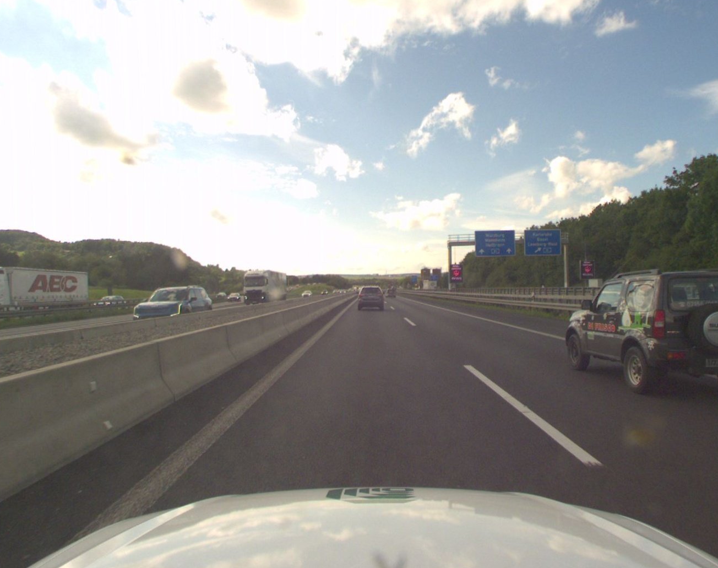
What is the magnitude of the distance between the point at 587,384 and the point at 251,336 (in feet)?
25.1

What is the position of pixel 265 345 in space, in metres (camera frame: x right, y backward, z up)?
(-2.39, -13.62, -1.55)

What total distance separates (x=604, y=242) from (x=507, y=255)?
13237mm

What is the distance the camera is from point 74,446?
4.87m

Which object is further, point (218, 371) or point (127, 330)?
point (127, 330)

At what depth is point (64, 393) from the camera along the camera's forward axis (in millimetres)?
5168

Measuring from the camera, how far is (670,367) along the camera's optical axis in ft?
22.0

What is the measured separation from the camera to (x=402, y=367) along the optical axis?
10.3 meters

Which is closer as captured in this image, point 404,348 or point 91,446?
point 91,446

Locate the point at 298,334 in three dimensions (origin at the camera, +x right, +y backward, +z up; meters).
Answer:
(-2.03, -17.84, -1.68)

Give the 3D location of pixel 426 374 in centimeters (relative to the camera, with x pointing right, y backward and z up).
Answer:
(119, -939, -158)

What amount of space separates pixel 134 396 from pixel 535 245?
2836 inches

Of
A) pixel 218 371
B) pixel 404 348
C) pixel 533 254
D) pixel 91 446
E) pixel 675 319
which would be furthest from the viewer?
pixel 533 254

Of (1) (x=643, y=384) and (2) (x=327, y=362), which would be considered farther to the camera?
(2) (x=327, y=362)

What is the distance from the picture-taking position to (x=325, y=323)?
78.0 ft

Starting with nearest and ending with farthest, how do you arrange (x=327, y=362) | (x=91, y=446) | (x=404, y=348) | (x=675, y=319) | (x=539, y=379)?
(x=91, y=446)
(x=675, y=319)
(x=539, y=379)
(x=327, y=362)
(x=404, y=348)

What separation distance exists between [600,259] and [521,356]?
67.0m

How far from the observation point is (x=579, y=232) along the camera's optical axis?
7890 cm

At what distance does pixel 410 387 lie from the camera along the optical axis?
807cm

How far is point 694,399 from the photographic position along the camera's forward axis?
22.4 ft

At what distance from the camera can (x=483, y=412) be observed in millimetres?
6449

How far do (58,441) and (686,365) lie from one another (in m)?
6.74

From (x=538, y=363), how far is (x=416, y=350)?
317 cm
